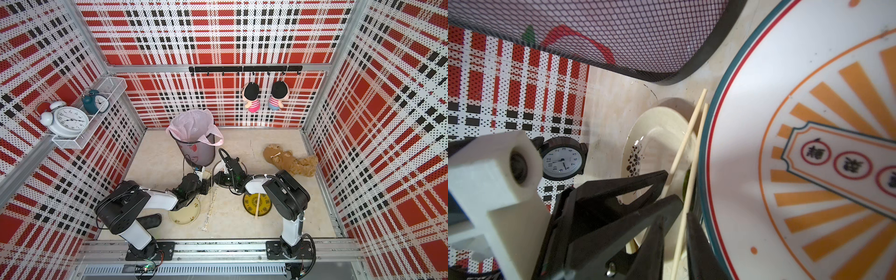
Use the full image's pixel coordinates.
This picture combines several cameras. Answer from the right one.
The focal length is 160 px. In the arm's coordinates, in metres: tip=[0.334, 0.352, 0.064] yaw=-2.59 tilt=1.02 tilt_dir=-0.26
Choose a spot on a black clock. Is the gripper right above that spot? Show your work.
Black clock: pixel (561, 160)
Where the gripper would land: (705, 217)
Gap right in the image ≈ -0.424 m
Gap up in the image ≈ 0.053 m
Image right, in the arm's axes = (cos(yaw), sin(yaw)) = (cos(-2.59), sin(-2.59)) = (-0.852, -0.524)
Image up, in the arm's axes = (-sin(yaw), cos(yaw)) = (0.524, -0.852)
Move = gap right * image right + gap up * image up = -0.424 * (-0.852, -0.524) + 0.053 * (0.524, -0.852) = (0.389, 0.177) m
Target = tip + move = (0.334, 0.352) + (0.389, 0.177) = (0.723, 0.529) m
Distance to move = sqrt(0.389^2 + 0.177^2) = 0.427 m
Lined up (within 0.02 m)? 0.427 >= 0.02, so no
